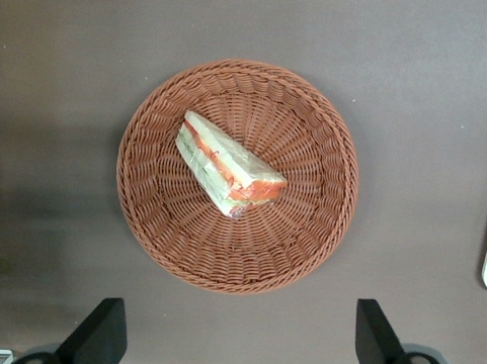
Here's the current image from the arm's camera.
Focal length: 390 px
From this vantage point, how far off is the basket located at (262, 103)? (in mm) Approximately 494 millimeters.
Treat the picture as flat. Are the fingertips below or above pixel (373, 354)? The fingertips appear above pixel (373, 354) in the picture.
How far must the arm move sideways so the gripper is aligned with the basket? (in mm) Right by 1 millimeter.
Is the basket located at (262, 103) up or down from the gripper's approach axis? Go up.
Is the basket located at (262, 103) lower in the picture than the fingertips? No.
